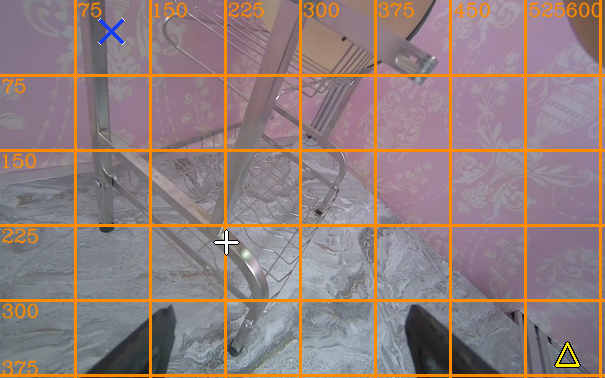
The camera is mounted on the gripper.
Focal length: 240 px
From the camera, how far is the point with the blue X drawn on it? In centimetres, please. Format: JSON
{"result_cm": 30.0}
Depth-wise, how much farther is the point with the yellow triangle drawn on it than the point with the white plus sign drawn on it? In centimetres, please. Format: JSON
{"result_cm": 39.3}
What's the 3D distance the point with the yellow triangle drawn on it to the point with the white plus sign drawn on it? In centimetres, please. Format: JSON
{"result_cm": 84.6}
